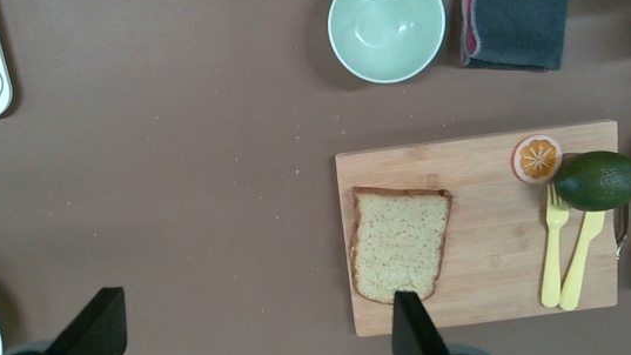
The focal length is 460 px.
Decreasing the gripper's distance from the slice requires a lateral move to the right.
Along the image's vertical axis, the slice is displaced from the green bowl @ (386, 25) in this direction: down.
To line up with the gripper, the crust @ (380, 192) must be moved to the left in this image.
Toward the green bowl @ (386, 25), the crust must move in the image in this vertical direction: up.
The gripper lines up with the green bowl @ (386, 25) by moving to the right.
